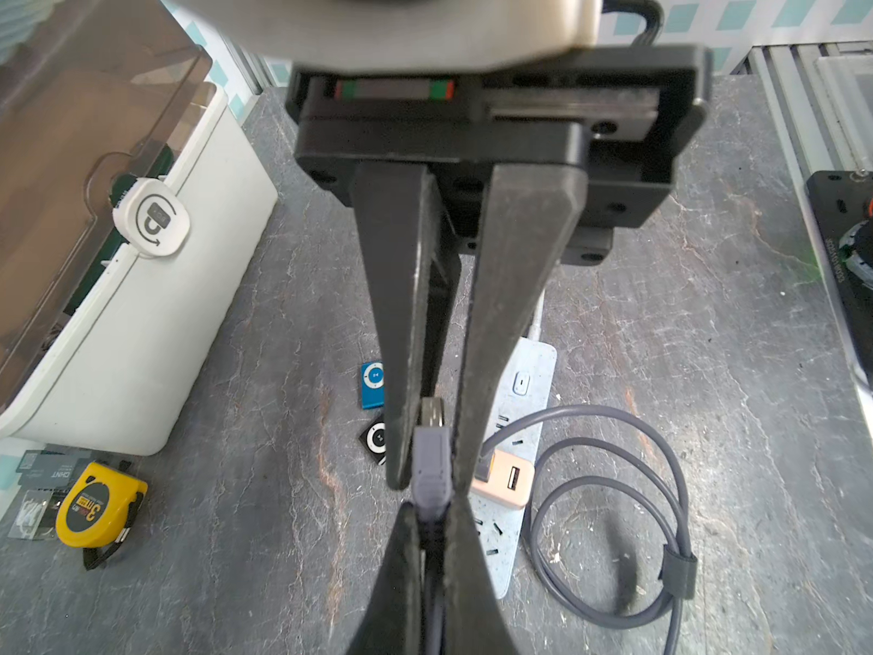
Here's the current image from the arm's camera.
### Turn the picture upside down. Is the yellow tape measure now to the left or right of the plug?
Right

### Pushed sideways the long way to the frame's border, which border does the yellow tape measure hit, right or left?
Right

